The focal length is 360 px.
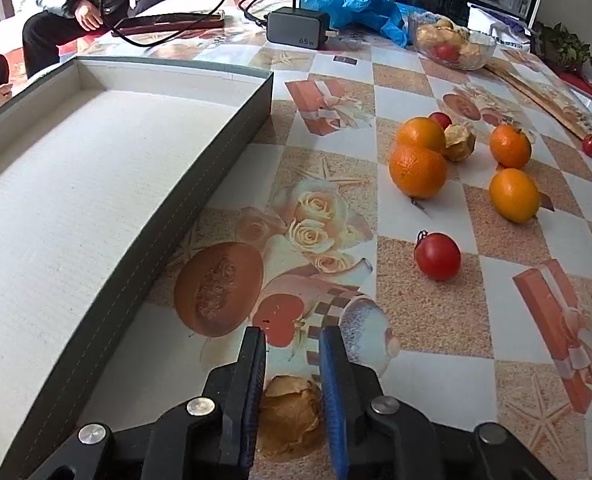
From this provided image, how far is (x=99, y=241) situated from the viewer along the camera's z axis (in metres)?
0.17

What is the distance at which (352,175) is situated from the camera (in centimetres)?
22.0

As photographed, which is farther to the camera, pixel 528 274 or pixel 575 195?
pixel 575 195

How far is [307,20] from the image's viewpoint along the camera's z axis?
13.44 inches

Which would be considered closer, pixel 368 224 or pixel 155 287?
pixel 155 287

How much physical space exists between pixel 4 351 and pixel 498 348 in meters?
0.24

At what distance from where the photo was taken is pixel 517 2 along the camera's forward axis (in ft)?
4.23

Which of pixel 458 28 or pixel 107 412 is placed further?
pixel 458 28

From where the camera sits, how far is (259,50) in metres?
0.35

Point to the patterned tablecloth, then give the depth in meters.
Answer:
(443, 383), 0.139 meters

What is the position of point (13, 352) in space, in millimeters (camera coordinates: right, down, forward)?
(-130, 51, 121)

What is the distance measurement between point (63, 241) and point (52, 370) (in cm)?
9.6

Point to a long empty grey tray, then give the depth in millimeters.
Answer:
(205, 176), 178 millimeters

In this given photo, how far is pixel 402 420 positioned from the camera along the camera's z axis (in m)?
0.07

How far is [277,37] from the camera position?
368 millimetres

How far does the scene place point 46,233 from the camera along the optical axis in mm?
167

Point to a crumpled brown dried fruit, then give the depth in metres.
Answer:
(291, 414), 0.097 metres

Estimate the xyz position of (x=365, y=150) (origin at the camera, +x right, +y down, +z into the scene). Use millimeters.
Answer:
(48, -62, 240)

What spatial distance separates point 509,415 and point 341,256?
0.377 ft

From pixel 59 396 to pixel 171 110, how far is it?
0.22 meters
